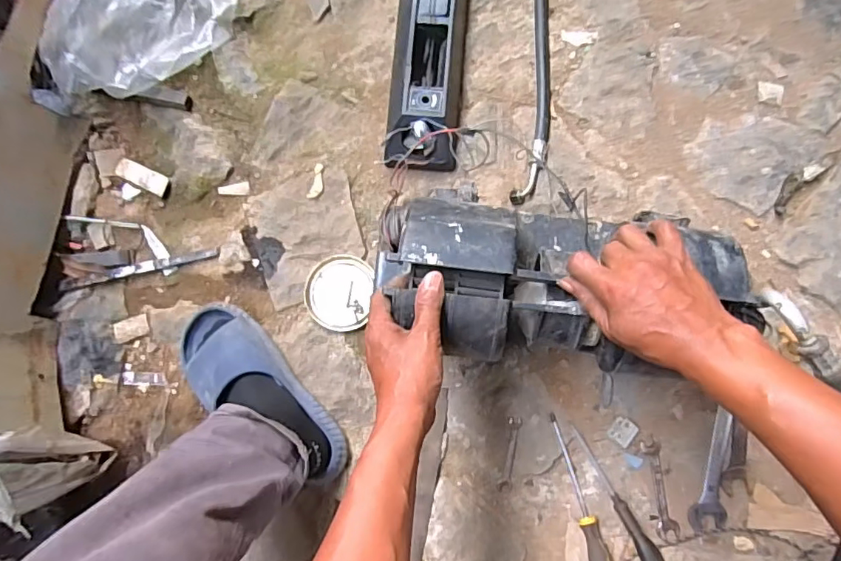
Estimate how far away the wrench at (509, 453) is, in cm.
74.5
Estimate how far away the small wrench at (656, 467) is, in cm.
75.8
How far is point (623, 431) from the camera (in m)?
0.75
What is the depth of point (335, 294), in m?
0.74
